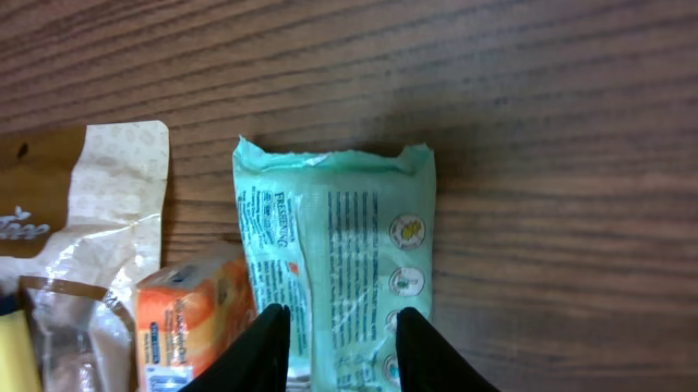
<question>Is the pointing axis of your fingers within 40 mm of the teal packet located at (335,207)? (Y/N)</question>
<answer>Y</answer>
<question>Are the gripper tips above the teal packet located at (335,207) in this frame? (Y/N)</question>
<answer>N</answer>
